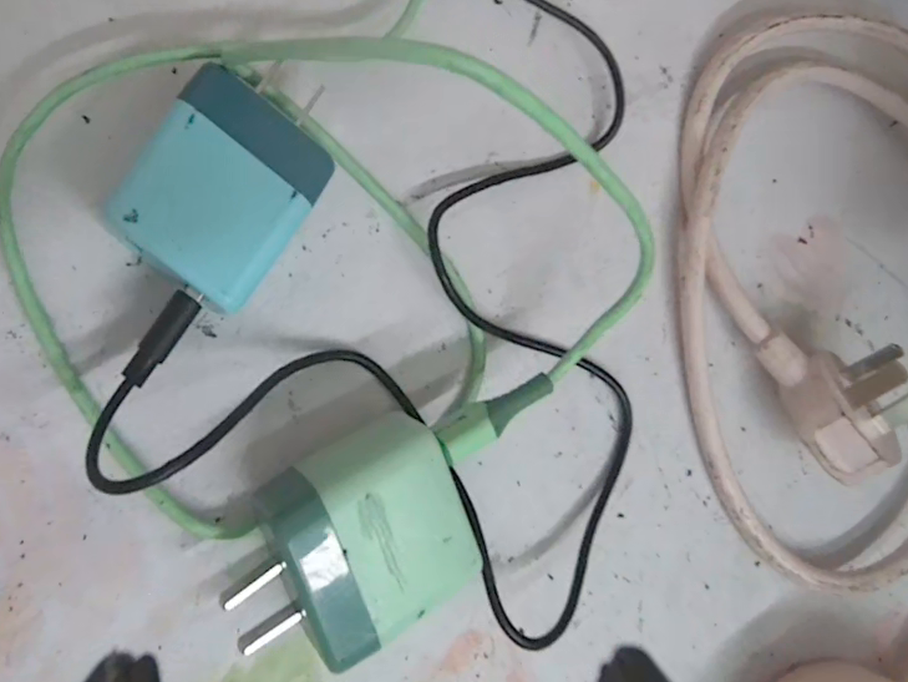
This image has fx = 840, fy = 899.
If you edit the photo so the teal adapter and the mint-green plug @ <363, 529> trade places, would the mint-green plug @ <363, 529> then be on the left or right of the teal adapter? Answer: left
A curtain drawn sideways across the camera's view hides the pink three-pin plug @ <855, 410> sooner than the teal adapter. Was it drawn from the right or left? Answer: right
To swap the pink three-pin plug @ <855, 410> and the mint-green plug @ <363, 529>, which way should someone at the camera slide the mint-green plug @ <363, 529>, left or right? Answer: right
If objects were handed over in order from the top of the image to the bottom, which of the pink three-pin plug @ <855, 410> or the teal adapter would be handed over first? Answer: the teal adapter
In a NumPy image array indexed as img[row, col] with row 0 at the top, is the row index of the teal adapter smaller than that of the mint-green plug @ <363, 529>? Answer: yes
